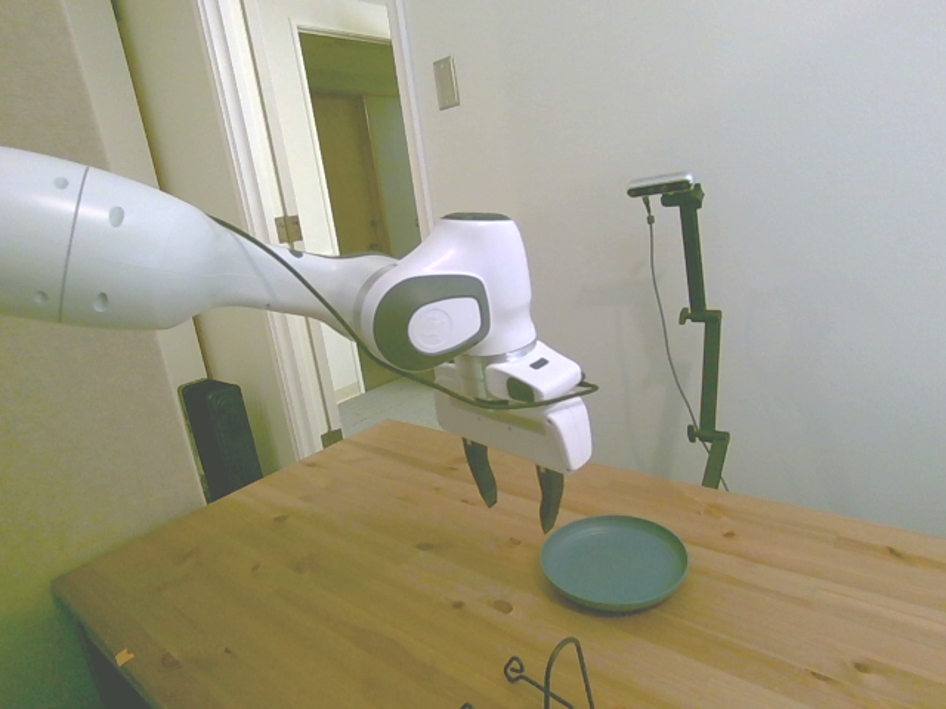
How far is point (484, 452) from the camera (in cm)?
68.0
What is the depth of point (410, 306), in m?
0.485
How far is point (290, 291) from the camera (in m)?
0.549
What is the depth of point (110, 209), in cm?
36.4
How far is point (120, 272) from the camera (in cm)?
36.8
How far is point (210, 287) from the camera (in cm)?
43.5
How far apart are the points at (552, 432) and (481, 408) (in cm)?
10.0
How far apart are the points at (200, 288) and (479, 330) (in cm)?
23.0
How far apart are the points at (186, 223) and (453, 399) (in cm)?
34.6
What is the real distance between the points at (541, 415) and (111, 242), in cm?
37.1
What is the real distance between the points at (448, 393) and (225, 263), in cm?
28.8
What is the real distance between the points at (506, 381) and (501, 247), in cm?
12.8
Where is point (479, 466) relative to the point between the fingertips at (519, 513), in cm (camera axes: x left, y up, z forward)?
4.7, 5.5, 0.1
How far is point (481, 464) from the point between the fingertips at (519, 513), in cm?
7.3
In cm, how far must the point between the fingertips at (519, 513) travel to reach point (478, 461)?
7.8
